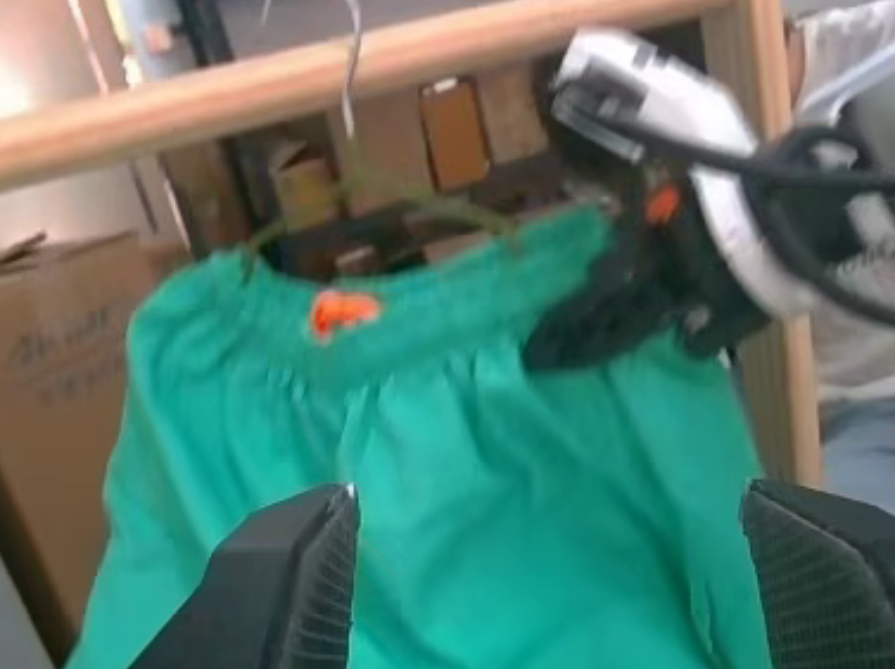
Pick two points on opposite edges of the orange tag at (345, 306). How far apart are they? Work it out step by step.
Actual size ≈ 2.2 cm
Edge pixels: (310, 321), (369, 296)
Apparent size = sqrt((369 - 310)^2 + (321 - 296)^2) = 64 px
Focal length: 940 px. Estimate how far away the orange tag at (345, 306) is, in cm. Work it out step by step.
Depth = focal length * actual size / apparent size = 940 * 2.2 / 64 = 32.3 cm
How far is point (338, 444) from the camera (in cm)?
33.6
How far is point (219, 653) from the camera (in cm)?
7.1
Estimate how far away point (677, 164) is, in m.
0.278
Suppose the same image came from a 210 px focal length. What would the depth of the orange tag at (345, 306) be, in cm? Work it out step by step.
Depth = focal length * actual size / apparent size = 210 * 2.2 / 64 = 7.2 cm
